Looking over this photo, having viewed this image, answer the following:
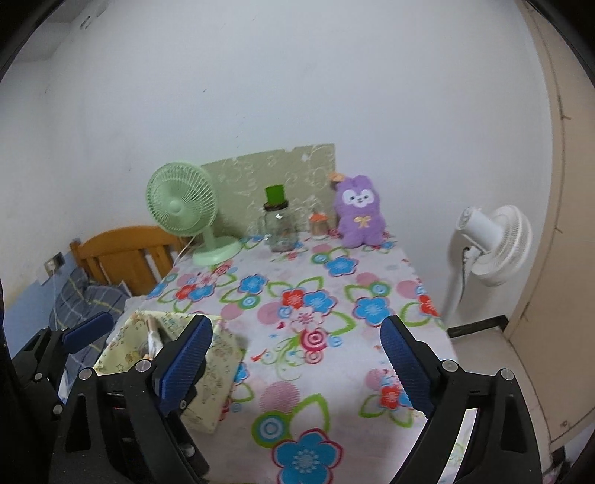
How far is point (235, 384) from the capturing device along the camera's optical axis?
0.31 metres

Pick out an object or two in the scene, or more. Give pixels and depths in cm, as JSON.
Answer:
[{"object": "pale yellow patterned box", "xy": [212, 384], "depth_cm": 24.9}, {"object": "purple plush bunny", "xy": [359, 212], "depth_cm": 61.1}]

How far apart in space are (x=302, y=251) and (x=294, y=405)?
442 mm

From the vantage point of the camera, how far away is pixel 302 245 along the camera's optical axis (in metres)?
0.69

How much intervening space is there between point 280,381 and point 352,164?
62.6cm

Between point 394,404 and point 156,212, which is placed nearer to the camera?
point 394,404

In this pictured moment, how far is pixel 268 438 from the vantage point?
22.6 centimetres

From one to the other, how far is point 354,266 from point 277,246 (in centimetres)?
23.1

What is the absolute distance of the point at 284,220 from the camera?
63.3 centimetres

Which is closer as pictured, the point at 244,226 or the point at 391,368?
the point at 391,368

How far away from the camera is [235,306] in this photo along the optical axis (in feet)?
1.58

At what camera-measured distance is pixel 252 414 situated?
261 mm

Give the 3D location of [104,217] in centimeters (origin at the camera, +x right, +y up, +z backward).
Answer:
(-93.7, 18.3, -82.1)

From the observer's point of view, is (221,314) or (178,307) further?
(178,307)

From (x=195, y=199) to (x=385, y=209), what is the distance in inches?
23.16

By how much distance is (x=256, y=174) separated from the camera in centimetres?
70.7

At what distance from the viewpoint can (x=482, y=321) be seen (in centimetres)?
95.5

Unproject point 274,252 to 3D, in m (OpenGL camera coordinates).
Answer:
(-0.063, 0.007, -0.674)
